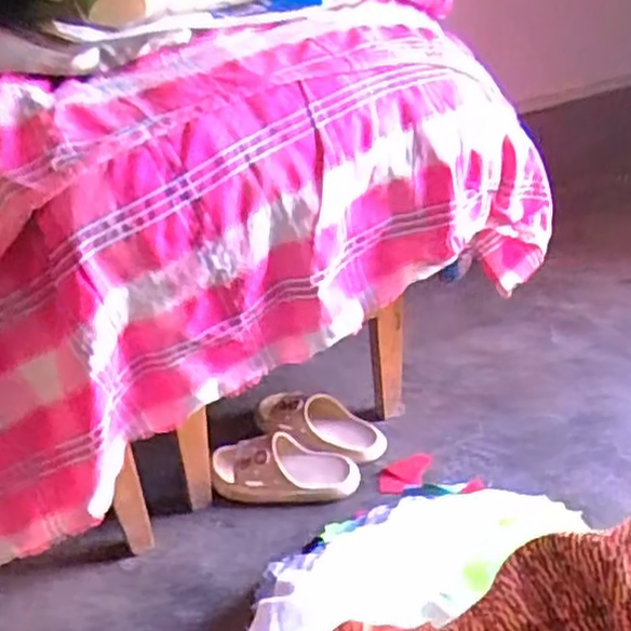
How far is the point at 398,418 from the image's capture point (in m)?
1.26

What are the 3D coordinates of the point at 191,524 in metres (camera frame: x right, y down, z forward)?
(-0.174, 0.294, 1.105)

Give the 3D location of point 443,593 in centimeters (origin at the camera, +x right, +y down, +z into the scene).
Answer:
(14.2, 30.7, 86.0)

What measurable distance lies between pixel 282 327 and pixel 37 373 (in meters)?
0.27

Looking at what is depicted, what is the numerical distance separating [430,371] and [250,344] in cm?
52.0

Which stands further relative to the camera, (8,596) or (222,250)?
(8,596)

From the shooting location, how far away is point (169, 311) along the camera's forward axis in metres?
0.83

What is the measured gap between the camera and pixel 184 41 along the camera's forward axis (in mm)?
862

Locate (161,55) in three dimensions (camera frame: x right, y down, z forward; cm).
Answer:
(-16.8, -28.3, 85.1)

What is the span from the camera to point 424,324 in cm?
145.0

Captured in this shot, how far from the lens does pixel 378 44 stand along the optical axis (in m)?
0.93

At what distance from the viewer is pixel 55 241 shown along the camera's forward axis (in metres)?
0.77

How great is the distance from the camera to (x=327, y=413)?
123.6 centimetres

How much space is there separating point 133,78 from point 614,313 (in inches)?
40.95

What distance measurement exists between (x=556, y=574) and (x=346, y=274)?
584 millimetres

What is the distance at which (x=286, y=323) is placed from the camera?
0.90 meters

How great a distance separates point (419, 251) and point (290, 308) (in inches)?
7.05

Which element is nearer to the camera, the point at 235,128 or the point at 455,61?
the point at 235,128

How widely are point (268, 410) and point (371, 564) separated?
0.41 metres

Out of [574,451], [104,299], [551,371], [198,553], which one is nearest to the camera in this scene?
[104,299]

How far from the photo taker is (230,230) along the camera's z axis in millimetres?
805

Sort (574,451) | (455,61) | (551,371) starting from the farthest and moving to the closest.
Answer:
(551,371), (574,451), (455,61)
